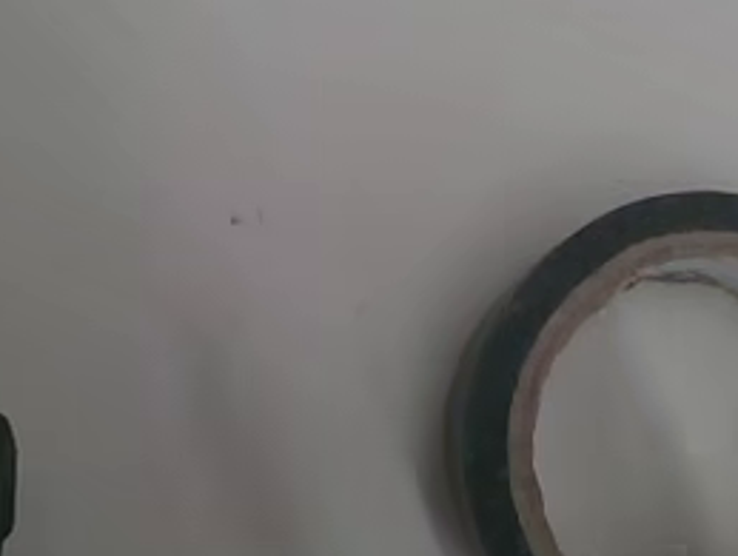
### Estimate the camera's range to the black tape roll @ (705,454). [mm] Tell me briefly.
About 125 millimeters from the camera.

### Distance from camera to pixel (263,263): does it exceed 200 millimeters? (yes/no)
no

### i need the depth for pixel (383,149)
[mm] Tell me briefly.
Close to 128 millimeters.

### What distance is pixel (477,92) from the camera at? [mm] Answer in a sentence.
That's 130 millimeters.

